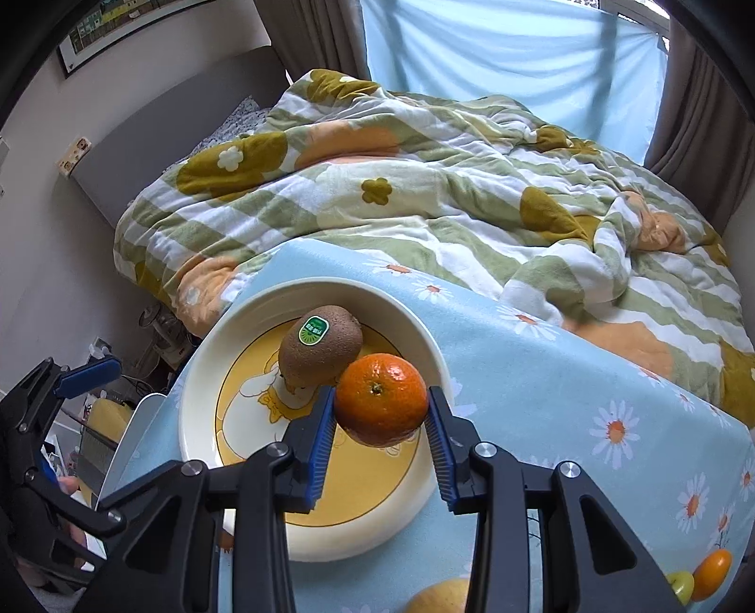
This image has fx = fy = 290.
Q: Moving sideways, through which edge could the plate at x=237, y=405 leave the frame only after the longer trip: left or right?
A: Right.
Q: To retreat from the plate at x=237, y=405, should a gripper at the image's centre head left or right in the picture?
A: Right.
